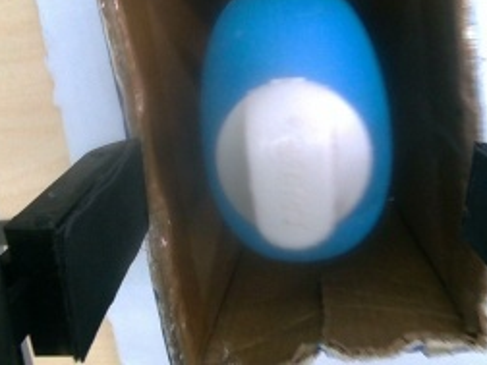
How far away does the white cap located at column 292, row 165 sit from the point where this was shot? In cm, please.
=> Looks like 8.2 cm.
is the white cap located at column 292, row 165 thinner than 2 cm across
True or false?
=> false
